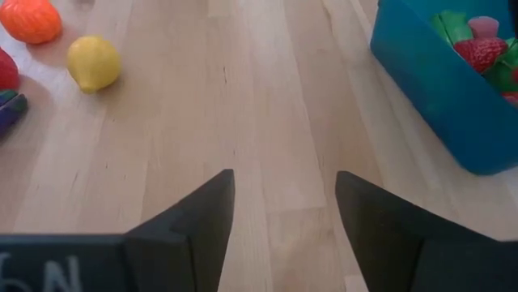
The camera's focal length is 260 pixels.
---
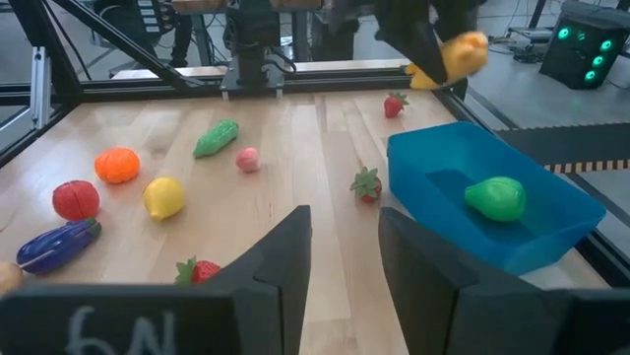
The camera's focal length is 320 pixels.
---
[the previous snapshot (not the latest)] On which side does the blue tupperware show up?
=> Right.
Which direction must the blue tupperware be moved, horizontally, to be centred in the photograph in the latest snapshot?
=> Left.
